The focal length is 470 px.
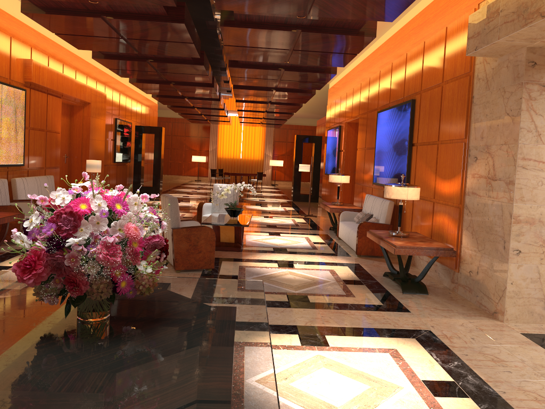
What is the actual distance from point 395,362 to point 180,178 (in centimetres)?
2622

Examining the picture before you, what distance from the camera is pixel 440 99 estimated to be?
6.48m

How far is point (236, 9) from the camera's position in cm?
567

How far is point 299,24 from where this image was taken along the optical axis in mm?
6455

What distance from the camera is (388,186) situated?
19.8 ft

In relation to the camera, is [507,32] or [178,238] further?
[178,238]

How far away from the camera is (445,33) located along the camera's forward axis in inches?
253

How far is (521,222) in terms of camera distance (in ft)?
15.4

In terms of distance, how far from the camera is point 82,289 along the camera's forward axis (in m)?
1.91

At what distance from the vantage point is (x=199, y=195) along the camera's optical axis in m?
18.2

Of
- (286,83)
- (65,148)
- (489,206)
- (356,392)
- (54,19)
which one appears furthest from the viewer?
(65,148)

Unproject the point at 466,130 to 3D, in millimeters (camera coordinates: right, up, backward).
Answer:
(2344, 669, -5699)

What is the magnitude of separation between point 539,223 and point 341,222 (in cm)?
465

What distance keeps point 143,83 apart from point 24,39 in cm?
349

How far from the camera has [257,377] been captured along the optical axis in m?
1.64

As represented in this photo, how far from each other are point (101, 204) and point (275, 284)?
404 centimetres

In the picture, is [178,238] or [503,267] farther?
[178,238]

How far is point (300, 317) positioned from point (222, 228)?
10.5ft

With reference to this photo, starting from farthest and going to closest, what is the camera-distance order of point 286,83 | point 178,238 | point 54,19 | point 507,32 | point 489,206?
point 286,83
point 54,19
point 178,238
point 489,206
point 507,32

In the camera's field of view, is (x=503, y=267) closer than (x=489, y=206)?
Yes

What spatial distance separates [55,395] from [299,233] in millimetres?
8538

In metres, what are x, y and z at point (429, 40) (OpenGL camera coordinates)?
(2.33, 2.14, -6.98)

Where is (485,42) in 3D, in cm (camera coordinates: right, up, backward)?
(211, 142, -468)
